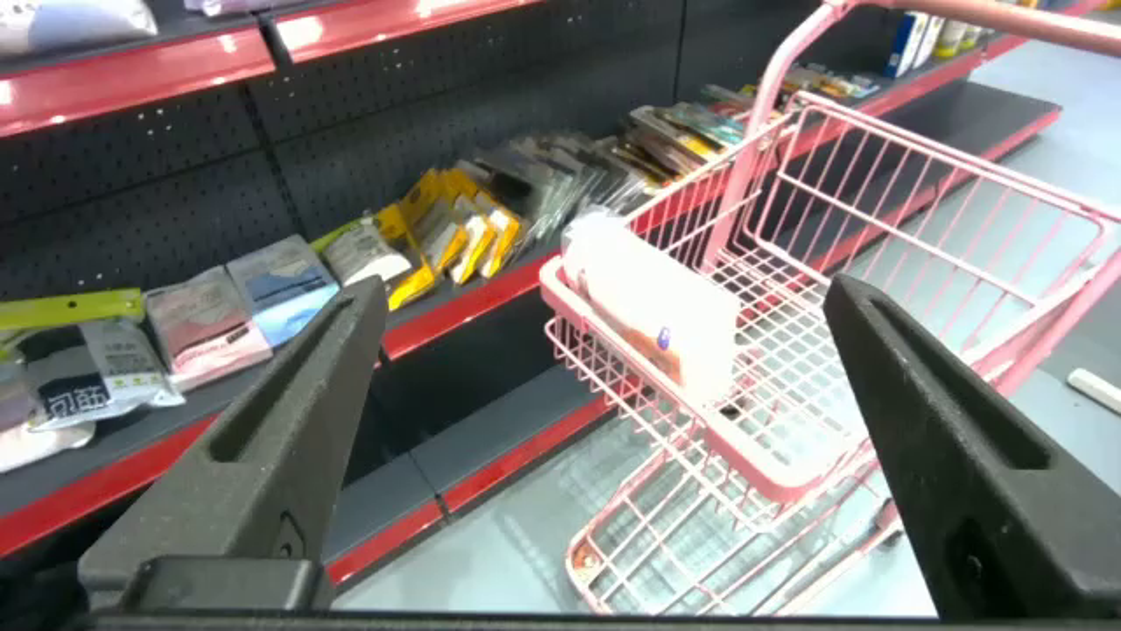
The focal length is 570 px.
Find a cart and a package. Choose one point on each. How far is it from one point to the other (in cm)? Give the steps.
Cart: at (733, 542), depth ~ 110.6 cm
Package: at (286, 286), depth ~ 82.3 cm
Difference in the image plane ~ 88.5 cm
Depth difference = 110.6 - 82.3 = 28.3 cm
Straight-line distance = sqrt(difference in the image plane**2 + depth difference**2) = sqrt(88.5**2 + 28.3**2) = 92.9 cm
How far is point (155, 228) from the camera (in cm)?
81.6
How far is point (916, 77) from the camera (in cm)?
128.4
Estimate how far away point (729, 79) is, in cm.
129.1
